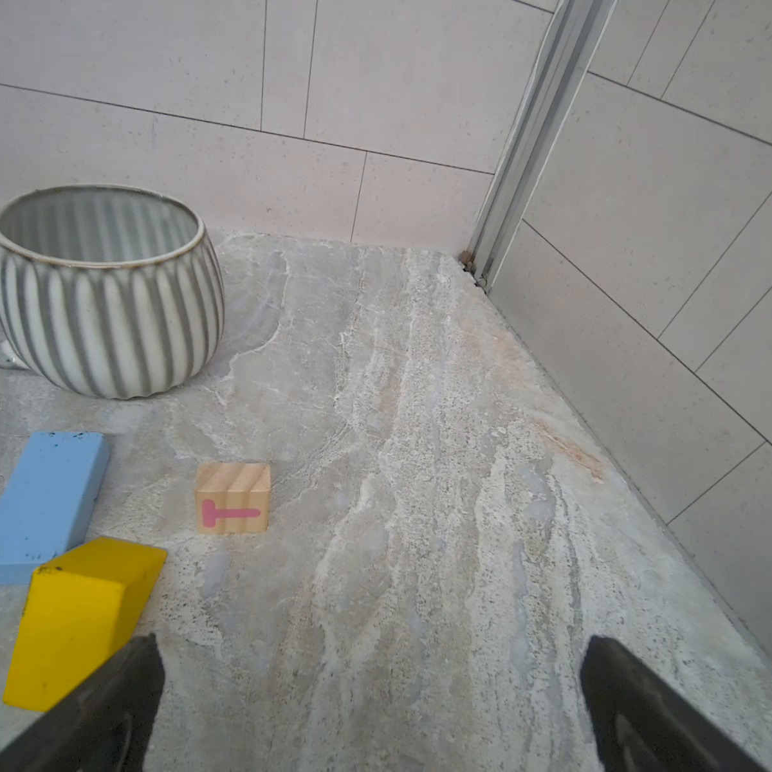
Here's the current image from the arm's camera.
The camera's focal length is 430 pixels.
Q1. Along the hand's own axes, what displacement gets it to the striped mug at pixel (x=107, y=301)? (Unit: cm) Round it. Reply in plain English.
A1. Measured from the fingertips in the gripper's own frame, the striped mug at pixel (x=107, y=301) lies 11 centimetres to the left, 5 centimetres up and 12 centimetres forward.

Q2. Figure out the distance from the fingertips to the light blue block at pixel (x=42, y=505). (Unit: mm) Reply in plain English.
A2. The light blue block at pixel (x=42, y=505) is located 148 millimetres from the end effector's fingertips.

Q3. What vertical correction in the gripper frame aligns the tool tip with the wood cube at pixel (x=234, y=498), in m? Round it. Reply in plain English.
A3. The up/down move of the end effector in its own frame that lines it up with the wood cube at pixel (x=234, y=498) is 0.02 metres down.

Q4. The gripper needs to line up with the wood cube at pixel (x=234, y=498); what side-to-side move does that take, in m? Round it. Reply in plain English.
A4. I need to move sideways to line up with the wood cube at pixel (x=234, y=498), and the move is 0.05 metres to the left.

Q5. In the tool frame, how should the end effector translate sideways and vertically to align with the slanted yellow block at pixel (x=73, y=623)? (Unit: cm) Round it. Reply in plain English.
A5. The in-plane displacement from the gripper axis to the slanted yellow block at pixel (x=73, y=623) amounts to 9 centimetres to the left and 3 centimetres down.

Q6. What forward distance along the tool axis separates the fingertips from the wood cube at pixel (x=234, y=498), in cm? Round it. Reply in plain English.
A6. Measured along the approach axis, the fingertips are short of the wood cube at pixel (x=234, y=498) by 9 centimetres.

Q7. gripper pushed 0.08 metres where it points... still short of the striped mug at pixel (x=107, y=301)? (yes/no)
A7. Yes

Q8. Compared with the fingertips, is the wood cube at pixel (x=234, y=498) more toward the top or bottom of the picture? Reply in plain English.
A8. The wood cube at pixel (x=234, y=498) is closer to the top edge than the fingertips.

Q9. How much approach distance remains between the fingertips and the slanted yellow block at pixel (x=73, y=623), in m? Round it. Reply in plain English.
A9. The slanted yellow block at pixel (x=73, y=623) lies ahead of the gripper tips, along the gripper axis, by 0.04 metres.

